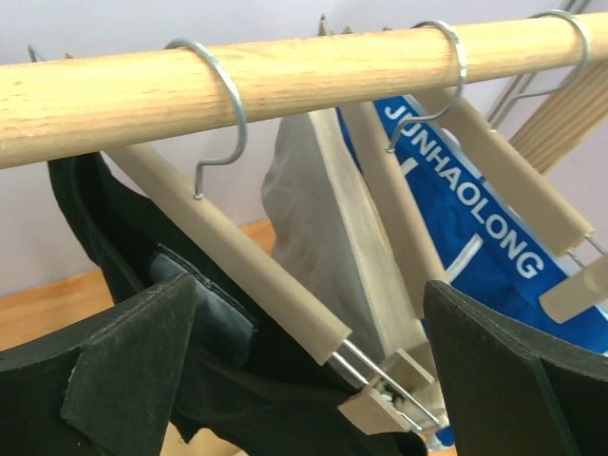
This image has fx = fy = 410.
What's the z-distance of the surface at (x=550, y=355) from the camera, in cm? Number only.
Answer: 7.5
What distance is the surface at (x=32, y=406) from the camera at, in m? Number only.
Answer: 0.065
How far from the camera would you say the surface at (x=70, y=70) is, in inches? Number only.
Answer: 4.6
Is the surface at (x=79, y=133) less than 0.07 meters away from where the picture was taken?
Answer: No.
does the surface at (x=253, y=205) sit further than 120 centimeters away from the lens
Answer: No.
